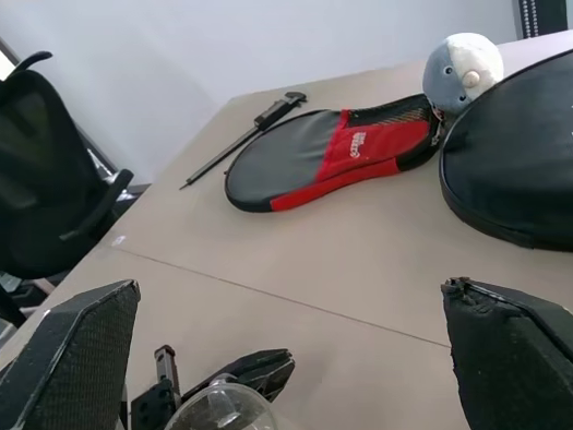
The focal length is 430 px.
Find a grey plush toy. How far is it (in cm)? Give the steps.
Position in the image: (466, 64)
Edges: (440, 45), (479, 94)
Apparent size = sqrt((479 - 440)^2 + (94 - 45)^2) = 63 px
Physical size ≈ 6.1 cm
Distance from the camera = focal length * physical size / apparent size = 430 * 6.1 / 63 = 41.6 cm
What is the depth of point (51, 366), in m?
0.062
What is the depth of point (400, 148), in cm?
43.6
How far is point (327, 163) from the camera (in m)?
0.485
